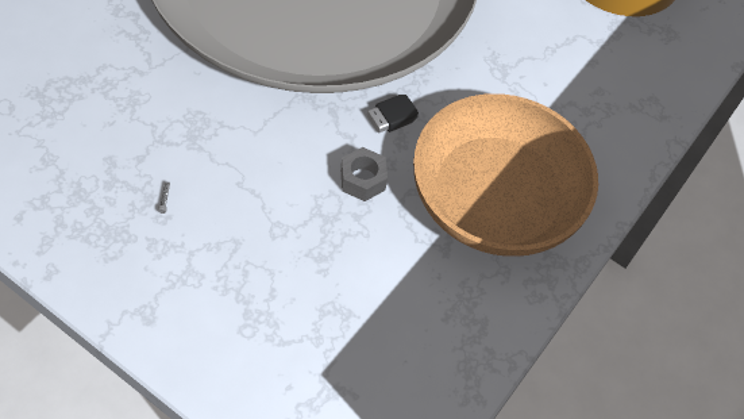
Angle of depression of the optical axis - 58 deg
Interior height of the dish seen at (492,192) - 0.028 m
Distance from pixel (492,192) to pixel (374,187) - 0.089 m
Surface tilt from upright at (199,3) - 90 deg
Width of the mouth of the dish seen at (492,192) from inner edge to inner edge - 0.126 m
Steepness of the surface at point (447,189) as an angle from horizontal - 0 deg
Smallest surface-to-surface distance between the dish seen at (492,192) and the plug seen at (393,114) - 0.025 m
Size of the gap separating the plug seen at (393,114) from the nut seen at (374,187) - 0.027 m
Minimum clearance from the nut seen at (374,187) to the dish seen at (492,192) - 0.020 m
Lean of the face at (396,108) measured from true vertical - 90 deg
